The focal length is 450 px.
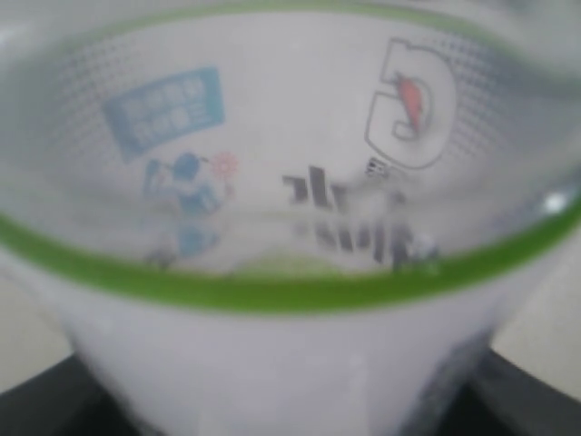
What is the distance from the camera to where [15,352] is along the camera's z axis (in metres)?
0.197
